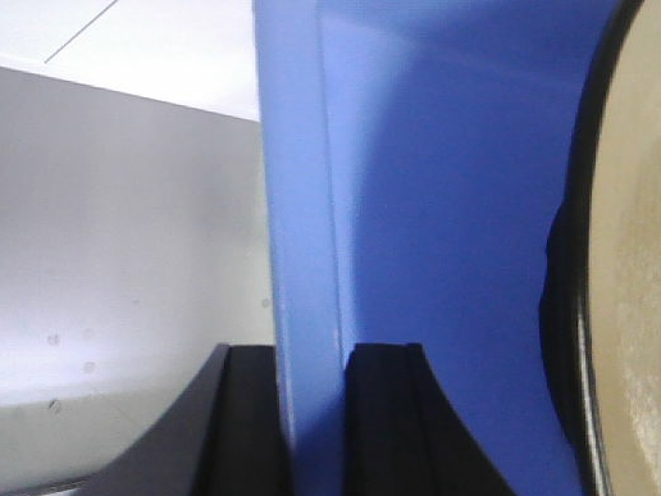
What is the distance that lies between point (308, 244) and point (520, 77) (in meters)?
0.13

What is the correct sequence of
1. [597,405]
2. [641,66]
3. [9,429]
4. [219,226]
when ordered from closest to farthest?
[597,405]
[641,66]
[9,429]
[219,226]

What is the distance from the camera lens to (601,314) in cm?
11.6

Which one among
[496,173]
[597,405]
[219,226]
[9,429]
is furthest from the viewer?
[219,226]

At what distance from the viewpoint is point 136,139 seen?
1.16 m

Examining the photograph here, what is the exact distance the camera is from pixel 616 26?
11.8 cm

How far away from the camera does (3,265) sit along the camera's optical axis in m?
1.03

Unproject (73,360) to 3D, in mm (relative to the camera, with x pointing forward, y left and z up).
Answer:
(1093, 441, -194)

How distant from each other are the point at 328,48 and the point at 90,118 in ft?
3.46

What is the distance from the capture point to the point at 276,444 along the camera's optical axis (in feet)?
0.27

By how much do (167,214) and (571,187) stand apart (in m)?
1.16

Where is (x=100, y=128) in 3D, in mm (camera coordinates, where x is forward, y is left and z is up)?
(1121, 410, 213)

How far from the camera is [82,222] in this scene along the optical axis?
3.635 feet

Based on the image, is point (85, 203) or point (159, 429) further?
point (85, 203)

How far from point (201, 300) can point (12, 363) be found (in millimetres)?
353

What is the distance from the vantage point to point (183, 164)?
122.8cm

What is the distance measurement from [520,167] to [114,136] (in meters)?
1.05

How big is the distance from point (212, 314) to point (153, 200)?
258mm

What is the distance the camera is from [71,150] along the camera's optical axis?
1.09 meters

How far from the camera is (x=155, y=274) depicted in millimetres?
1193

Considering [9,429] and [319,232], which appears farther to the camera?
[9,429]

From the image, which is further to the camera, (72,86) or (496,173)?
(72,86)

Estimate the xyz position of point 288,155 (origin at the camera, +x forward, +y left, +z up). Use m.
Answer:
(0.100, 0.007, 0.015)
